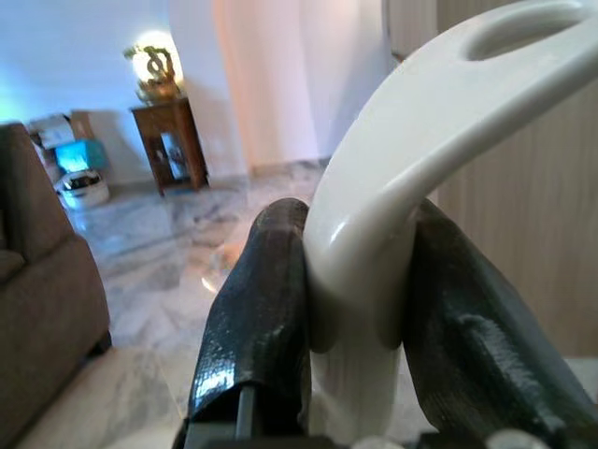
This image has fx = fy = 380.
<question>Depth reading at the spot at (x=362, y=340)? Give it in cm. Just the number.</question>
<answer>7.2</answer>
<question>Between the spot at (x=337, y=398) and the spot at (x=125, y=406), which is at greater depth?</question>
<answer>spot at (x=125, y=406)</answer>
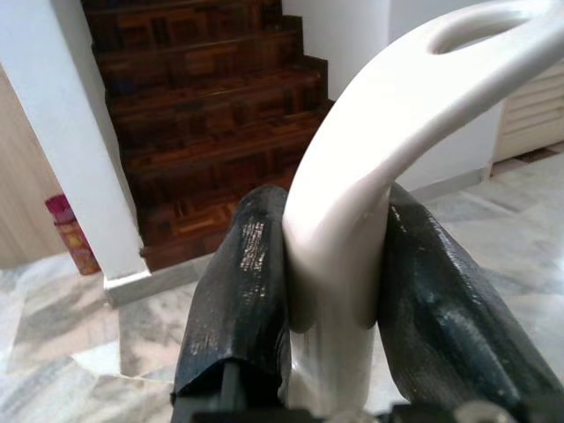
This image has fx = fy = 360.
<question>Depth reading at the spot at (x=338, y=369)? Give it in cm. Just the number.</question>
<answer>8.4</answer>
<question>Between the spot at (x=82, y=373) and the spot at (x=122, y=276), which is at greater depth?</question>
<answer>spot at (x=122, y=276)</answer>
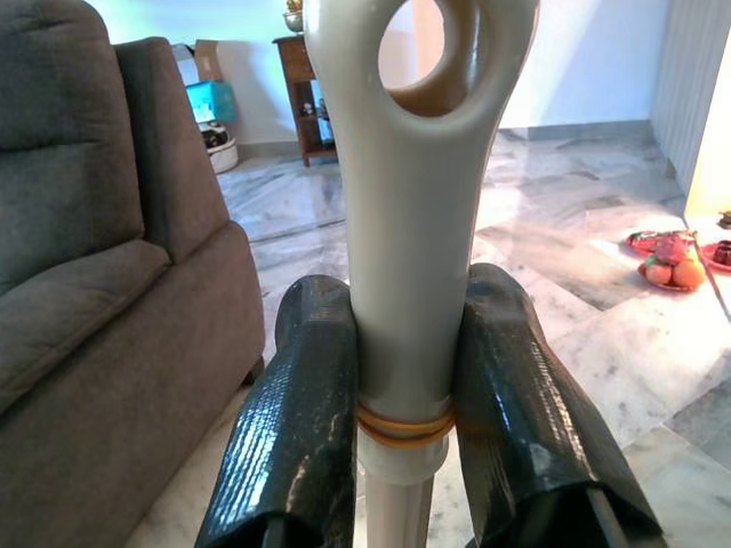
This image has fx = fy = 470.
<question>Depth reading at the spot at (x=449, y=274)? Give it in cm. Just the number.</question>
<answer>7.5</answer>
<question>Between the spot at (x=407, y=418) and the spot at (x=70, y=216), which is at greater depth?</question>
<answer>spot at (x=70, y=216)</answer>
